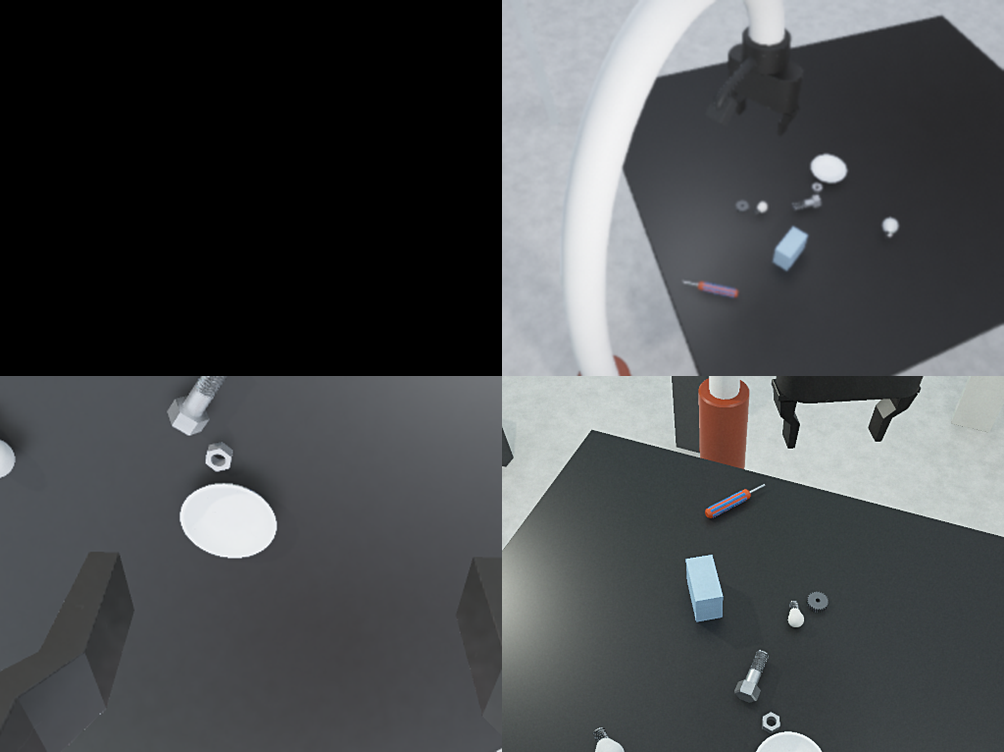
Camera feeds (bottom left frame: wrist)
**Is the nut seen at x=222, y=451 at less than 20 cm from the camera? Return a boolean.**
False

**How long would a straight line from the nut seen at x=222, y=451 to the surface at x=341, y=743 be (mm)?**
470 mm

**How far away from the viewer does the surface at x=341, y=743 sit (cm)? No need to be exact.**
76 cm

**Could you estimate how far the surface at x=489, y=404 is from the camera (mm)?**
397 mm

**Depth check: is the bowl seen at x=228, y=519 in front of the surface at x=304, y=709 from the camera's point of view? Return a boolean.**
True

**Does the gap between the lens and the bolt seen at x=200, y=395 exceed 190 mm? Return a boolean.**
True

